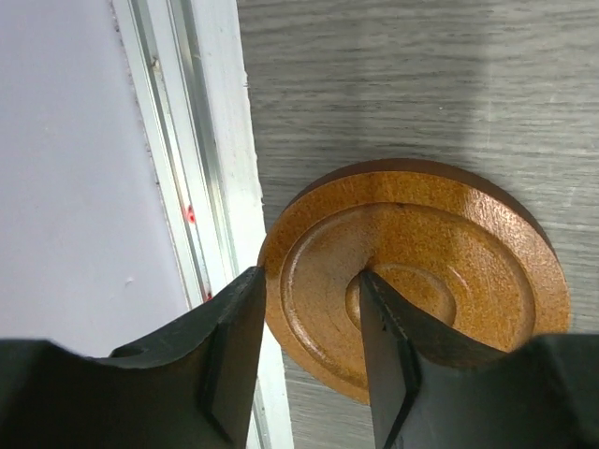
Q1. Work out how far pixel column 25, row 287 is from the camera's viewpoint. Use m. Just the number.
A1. 0.159

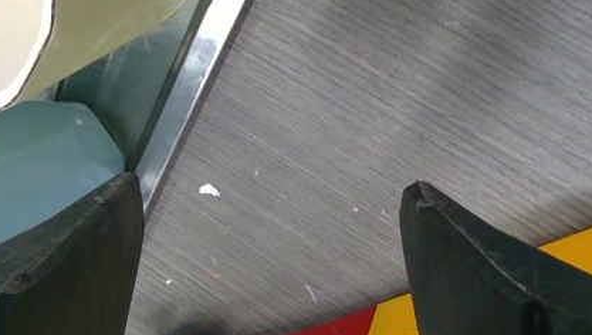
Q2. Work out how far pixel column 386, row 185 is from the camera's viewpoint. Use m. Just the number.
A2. 0.247

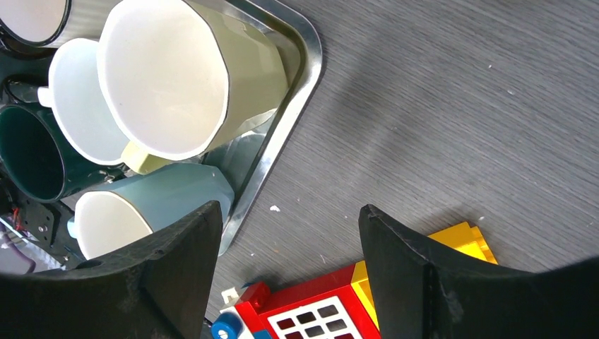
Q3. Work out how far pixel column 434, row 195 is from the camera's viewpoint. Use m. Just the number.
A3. 0.234

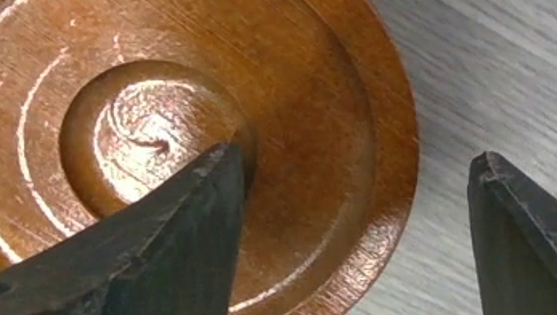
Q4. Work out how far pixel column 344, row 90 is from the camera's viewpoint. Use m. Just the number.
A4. 0.143

